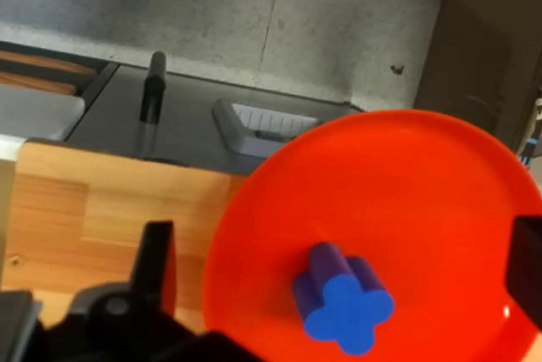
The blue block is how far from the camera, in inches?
Approx. 11.4 inches

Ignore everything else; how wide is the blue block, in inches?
Approx. 2.0 inches

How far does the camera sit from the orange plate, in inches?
Approx. 12.6 inches

